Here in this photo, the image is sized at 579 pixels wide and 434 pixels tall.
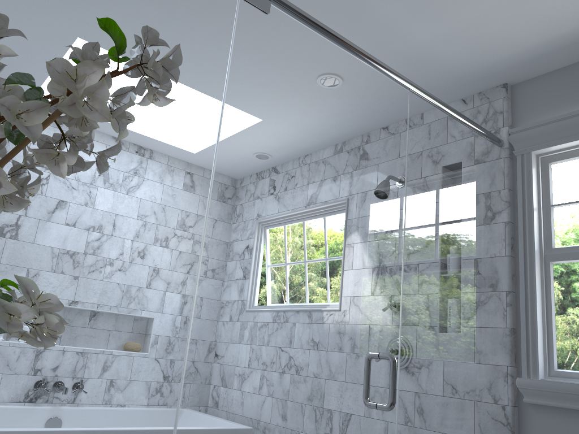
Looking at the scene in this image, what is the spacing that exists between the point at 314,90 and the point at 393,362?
4616 mm

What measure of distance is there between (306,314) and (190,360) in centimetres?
129

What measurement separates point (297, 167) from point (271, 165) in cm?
37

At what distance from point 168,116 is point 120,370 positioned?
310 cm

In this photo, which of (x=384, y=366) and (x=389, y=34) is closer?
(x=389, y=34)

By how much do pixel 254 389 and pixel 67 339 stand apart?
1.86m

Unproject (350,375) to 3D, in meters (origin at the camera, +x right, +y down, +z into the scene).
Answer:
(0.54, 1.39, 4.38)

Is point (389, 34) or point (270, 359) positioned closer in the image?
point (389, 34)

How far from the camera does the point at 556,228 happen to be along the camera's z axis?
46.8ft

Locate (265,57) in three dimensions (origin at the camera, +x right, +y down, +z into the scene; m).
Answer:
(-0.27, -1.79, 5.63)

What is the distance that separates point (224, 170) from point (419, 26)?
14.6ft

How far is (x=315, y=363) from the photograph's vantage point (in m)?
4.56

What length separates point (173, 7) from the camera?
17.5 ft

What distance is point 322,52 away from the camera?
5.73m

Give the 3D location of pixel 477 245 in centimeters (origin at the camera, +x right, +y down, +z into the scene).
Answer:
(200, 30, 534)

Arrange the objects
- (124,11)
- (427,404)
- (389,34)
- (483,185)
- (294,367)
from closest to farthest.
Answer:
(389,34)
(427,404)
(294,367)
(124,11)
(483,185)

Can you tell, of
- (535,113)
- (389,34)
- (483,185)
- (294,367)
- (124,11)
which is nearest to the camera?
(389,34)

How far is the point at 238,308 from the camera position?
5395mm

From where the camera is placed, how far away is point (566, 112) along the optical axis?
228 cm

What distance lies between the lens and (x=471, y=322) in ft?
15.7

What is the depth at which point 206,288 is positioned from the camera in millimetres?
5590

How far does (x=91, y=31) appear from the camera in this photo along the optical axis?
5279 mm

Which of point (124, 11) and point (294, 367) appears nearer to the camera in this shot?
point (294, 367)
